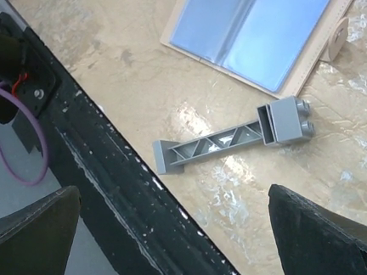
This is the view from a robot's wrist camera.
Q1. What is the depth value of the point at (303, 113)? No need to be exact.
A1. around 10 inches

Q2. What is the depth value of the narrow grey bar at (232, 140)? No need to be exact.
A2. around 11 inches

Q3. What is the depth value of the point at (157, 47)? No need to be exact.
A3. around 14 inches

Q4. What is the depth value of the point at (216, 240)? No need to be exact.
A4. around 12 inches

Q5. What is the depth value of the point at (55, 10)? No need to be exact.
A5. around 18 inches

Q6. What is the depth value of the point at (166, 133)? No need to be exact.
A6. around 14 inches

